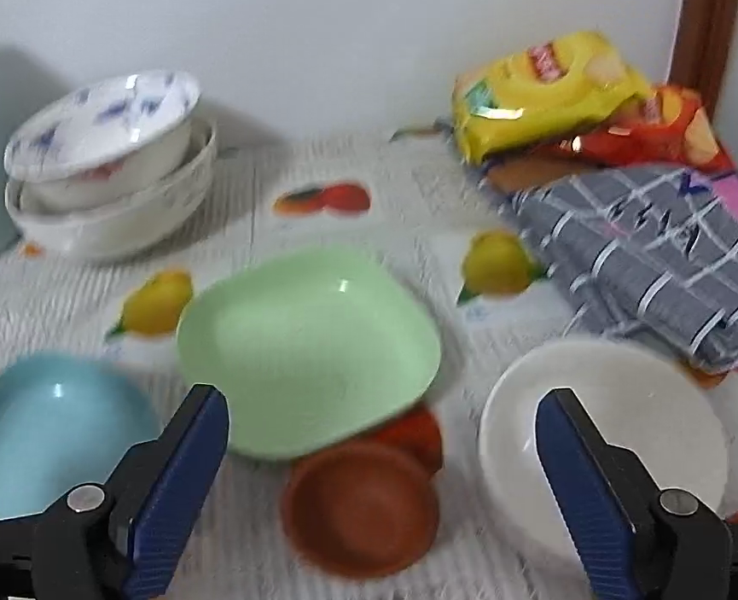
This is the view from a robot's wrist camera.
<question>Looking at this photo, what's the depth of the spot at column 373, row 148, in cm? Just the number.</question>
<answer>51.9</answer>
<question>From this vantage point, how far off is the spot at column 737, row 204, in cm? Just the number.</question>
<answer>36.3</answer>
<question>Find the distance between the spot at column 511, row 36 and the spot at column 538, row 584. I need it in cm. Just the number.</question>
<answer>52.4</answer>
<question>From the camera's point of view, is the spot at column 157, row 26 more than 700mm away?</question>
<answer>no</answer>
